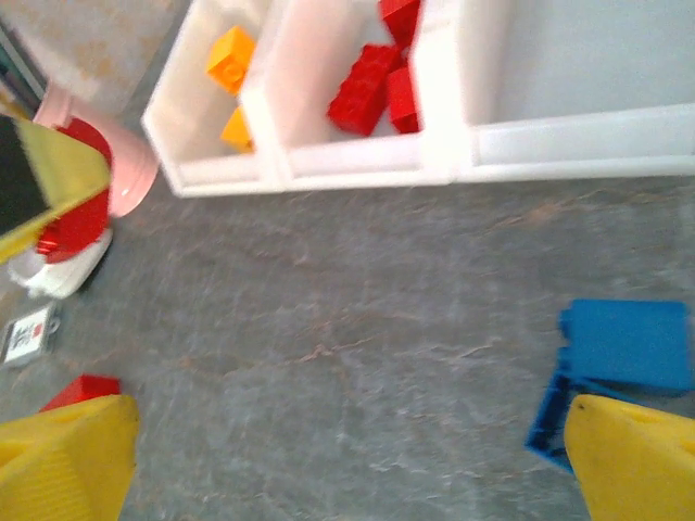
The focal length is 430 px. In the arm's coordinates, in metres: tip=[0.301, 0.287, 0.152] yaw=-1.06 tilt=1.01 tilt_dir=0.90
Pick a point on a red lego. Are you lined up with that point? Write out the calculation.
Red lego: pixel (404, 16)
Spot straight below the gripper: (501, 439)
Gap right in the picture ~ -0.016 m
Gap up in the picture ~ 0.270 m
Picture right, in the arm's axes = (cos(yaw), sin(yaw)) = (cos(-1.06), sin(-1.06)) = (0.489, -0.872)
Picture up, in the arm's axes = (-sin(yaw), cos(yaw)) = (0.872, 0.489)
Move = gap right * picture right + gap up * picture up = -0.016 * (0.489, -0.872) + 0.270 * (0.872, 0.489) = (0.228, 0.146) m
Goal = tip + move = (0.301, 0.287) + (0.228, 0.146) = (0.529, 0.433) m
Length of the move = sqrt(0.228**2 + 0.146**2) = 0.271 m
Lined up (within 0.02 m)? 0.271 >= 0.02, so no
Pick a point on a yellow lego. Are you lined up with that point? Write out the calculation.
Yellow lego: pixel (232, 51)
Spot straight below the gripper: (501, 439)
Gap right in the picture ~ -0.149 m
Gap up in the picture ~ 0.286 m
Picture right, in the arm's axes = (cos(yaw), sin(yaw)) = (cos(-1.06), sin(-1.06)) = (0.489, -0.872)
Picture up, in the arm's axes = (-sin(yaw), cos(yaw)) = (0.872, 0.489)
Move = gap right * picture right + gap up * picture up = -0.149 * (0.489, -0.872) + 0.286 * (0.872, 0.489) = (0.177, 0.270) m
Goal = tip + move = (0.301, 0.287) + (0.177, 0.270) = (0.478, 0.557) m
Length of the move = sqrt(0.177**2 + 0.270**2) = 0.323 m
Lined up (within 0.02 m)? 0.323 >= 0.02, so no
